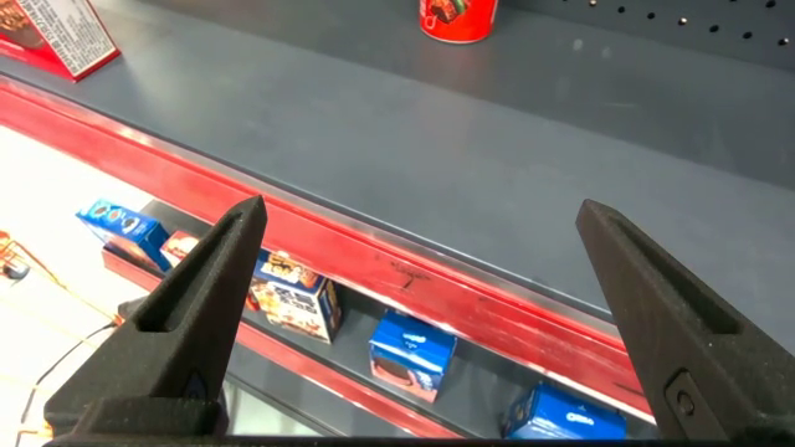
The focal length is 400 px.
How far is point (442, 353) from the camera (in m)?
0.470
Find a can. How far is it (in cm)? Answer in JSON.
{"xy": [456, 20], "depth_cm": 37.8}
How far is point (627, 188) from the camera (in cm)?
30.6
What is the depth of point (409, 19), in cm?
42.3
